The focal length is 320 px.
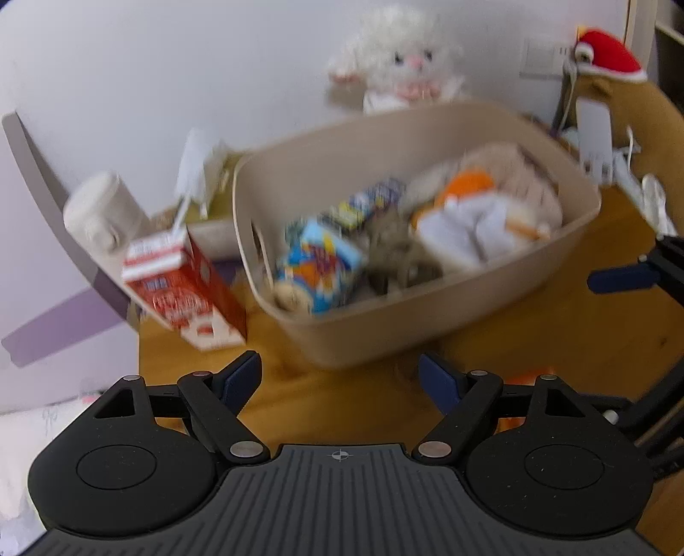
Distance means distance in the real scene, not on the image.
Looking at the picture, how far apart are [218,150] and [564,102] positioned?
1.966 ft

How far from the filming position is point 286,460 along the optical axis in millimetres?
57

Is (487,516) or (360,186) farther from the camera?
(360,186)

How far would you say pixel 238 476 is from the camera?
50mm

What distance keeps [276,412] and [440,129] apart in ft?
1.059

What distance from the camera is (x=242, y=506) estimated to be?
42 millimetres

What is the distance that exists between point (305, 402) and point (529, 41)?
1.930ft

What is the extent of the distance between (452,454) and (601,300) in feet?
1.000

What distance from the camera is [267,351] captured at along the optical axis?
0.926 ft

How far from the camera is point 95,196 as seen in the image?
18.2 cm

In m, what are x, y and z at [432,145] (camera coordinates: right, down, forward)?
(0.100, -0.145, 0.310)

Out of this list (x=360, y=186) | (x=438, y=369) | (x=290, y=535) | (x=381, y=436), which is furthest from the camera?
(x=360, y=186)

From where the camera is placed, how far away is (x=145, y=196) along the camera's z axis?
395 millimetres

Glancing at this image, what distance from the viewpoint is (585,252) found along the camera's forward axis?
0.281m

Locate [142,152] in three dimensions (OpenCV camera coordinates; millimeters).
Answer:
(-299, -191, 378)

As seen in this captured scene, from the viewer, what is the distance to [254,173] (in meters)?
0.278

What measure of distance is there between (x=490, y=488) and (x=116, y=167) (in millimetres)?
517

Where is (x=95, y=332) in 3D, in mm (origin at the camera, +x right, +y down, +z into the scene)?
(-358, 78, 352)

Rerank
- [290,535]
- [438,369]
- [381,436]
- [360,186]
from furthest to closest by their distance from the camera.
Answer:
1. [360,186]
2. [381,436]
3. [438,369]
4. [290,535]

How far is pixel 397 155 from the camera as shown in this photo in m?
0.313

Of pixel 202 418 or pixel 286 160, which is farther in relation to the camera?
pixel 286 160

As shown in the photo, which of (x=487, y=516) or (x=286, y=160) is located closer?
(x=487, y=516)

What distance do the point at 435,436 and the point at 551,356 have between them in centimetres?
24.9
